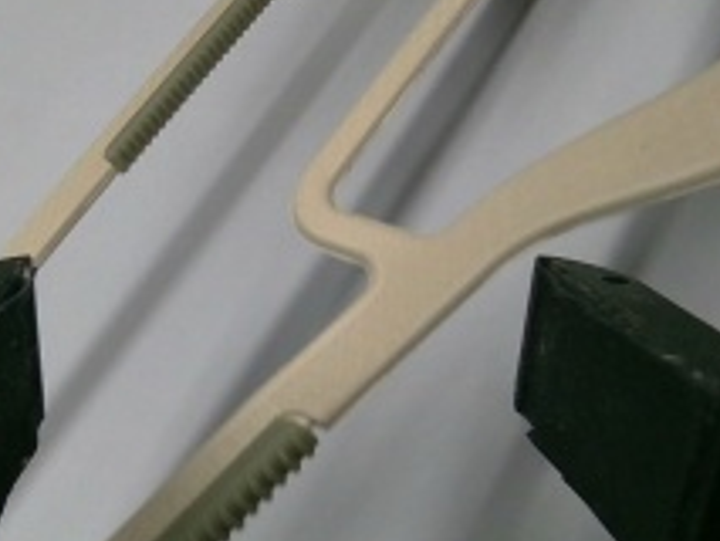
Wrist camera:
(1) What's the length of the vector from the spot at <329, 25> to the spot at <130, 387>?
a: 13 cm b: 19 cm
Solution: a
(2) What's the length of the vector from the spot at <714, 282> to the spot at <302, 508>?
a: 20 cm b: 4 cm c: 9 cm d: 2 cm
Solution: c
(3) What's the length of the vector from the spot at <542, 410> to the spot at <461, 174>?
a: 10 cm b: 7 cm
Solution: a
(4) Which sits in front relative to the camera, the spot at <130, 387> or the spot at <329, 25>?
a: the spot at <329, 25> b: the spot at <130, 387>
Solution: b
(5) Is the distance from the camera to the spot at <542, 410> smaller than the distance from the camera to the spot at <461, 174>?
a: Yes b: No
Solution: a
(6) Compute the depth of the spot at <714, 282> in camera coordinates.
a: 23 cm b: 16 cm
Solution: b
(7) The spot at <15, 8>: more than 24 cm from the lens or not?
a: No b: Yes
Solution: b
